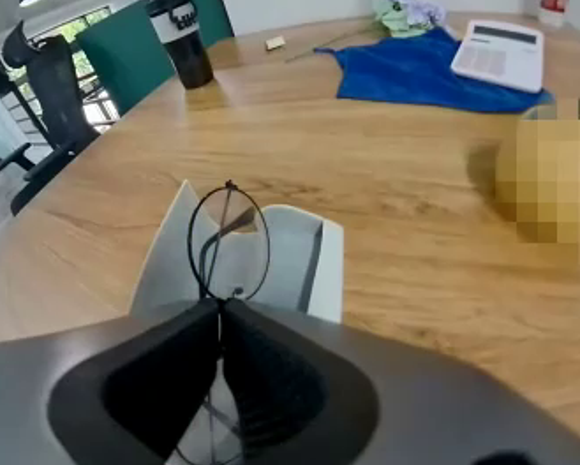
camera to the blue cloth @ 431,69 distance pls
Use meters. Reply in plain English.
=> It's about 0.297 m away.
